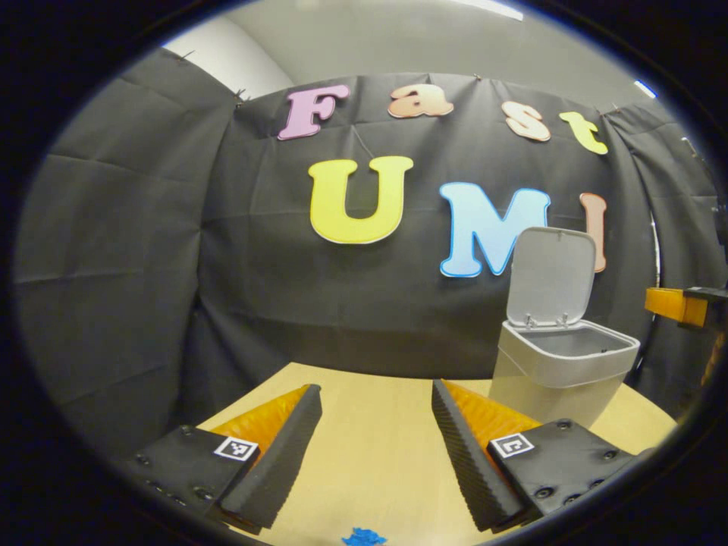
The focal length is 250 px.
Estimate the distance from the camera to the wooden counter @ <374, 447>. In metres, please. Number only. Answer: 0.384
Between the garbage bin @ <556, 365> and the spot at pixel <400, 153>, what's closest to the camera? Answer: garbage bin @ <556, 365>
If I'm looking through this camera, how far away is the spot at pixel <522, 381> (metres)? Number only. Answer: 0.272
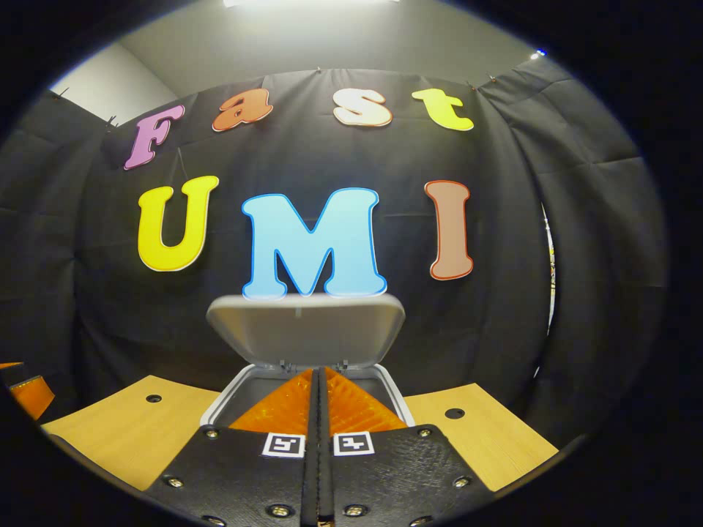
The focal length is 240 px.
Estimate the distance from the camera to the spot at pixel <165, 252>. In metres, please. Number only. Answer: 0.491
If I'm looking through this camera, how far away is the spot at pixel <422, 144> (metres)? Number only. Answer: 0.575
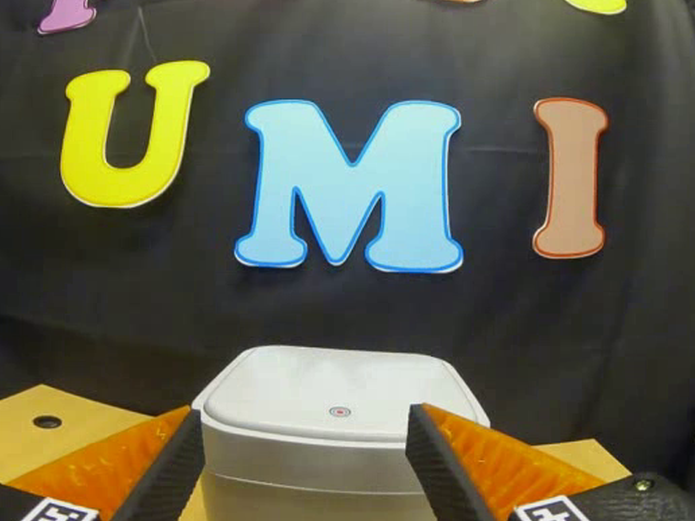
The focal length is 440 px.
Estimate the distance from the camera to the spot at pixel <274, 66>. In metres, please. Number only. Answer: 0.635
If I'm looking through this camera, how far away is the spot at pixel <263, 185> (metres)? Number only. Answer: 0.631
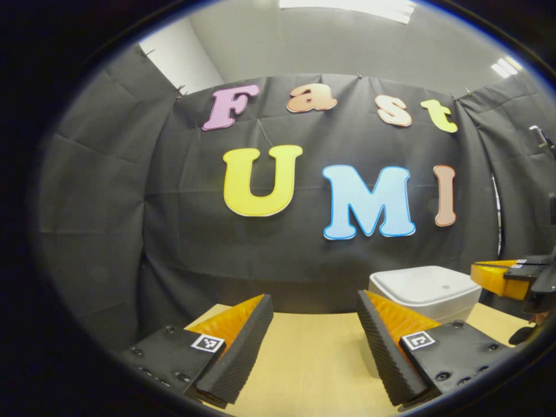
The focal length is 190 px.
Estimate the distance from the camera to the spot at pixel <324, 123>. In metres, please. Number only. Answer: 0.752
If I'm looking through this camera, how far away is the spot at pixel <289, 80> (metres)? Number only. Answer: 0.825
